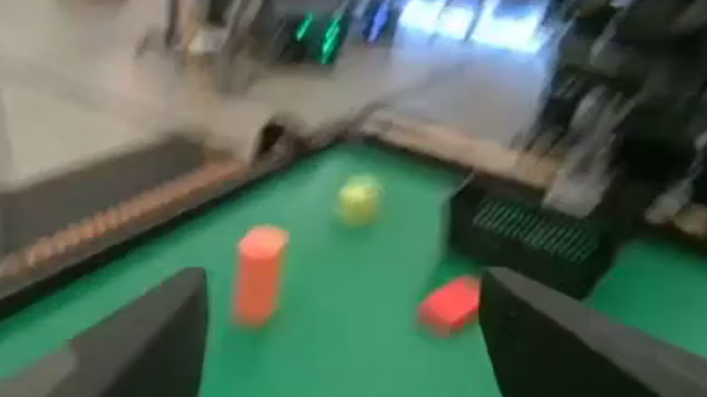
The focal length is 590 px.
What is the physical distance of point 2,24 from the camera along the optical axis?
448.9cm

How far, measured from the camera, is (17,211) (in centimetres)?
207.7

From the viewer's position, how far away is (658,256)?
0.671 m

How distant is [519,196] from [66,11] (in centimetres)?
559.7

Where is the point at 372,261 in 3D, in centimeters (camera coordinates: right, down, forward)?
(1.6, 5.8, 54.2)

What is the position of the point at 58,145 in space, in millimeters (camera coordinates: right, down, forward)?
(-1412, -252, 2681)

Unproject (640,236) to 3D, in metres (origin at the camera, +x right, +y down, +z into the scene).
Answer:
(0.326, 0.043, 0.704)

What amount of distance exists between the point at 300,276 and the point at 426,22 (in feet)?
17.688

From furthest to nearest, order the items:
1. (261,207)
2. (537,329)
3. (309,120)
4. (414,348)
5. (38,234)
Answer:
1. (309,120)
2. (38,234)
3. (261,207)
4. (414,348)
5. (537,329)

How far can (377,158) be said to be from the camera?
797 millimetres

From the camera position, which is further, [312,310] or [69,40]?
[69,40]

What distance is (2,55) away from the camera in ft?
12.416

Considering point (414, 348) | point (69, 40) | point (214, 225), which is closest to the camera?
point (414, 348)

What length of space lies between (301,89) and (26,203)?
247.2 centimetres

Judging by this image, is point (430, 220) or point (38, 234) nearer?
point (430, 220)

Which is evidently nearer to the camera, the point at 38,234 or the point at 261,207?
the point at 261,207

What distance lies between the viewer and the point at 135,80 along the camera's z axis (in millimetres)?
3861

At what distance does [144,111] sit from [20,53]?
1.377m

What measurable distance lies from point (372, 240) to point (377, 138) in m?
0.275

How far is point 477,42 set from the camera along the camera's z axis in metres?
5.607

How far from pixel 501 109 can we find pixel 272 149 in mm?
3976

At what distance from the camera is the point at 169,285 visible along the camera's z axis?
91 millimetres

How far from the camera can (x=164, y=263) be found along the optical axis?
0.470 meters
